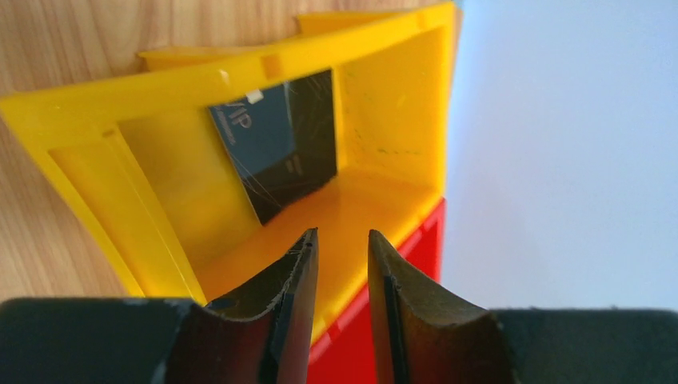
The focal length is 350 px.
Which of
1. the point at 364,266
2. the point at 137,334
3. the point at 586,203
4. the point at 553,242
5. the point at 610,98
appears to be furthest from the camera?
the point at 553,242

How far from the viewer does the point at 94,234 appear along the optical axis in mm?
116

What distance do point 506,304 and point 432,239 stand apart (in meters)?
0.27

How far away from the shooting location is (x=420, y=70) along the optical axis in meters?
0.19

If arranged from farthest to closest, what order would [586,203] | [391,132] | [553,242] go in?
[553,242]
[586,203]
[391,132]

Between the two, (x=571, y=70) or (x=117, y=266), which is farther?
(x=571, y=70)

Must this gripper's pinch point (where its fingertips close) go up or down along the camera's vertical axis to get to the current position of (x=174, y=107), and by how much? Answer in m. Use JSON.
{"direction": "up", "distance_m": 0.041}

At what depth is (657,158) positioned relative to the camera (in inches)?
12.45

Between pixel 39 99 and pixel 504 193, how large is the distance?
0.42 meters

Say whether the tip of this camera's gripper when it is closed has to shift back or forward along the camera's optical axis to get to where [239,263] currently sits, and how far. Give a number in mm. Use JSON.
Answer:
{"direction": "forward", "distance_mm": 39}

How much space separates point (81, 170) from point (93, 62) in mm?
52

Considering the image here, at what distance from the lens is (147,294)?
13.4 centimetres

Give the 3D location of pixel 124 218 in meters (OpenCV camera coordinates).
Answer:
(-0.075, 0.008, 0.116)

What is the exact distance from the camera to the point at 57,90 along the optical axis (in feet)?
0.29

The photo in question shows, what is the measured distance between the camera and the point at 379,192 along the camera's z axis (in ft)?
0.76

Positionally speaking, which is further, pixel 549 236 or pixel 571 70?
pixel 549 236

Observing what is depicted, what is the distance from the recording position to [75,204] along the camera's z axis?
109 millimetres

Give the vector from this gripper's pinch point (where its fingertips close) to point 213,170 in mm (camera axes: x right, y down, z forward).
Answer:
(-67, -30, 29)

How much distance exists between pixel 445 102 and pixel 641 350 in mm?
181

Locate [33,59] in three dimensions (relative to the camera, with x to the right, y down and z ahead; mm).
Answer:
(-106, -46, 116)

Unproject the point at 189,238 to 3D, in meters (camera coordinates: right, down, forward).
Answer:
(-0.080, 0.022, 0.177)

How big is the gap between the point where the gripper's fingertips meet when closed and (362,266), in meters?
0.04

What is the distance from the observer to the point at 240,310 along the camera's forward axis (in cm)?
6.7

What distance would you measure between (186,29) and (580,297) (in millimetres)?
445

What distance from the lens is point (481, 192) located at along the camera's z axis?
0.43 meters

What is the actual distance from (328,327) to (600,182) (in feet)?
1.10

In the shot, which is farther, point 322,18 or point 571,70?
point 571,70
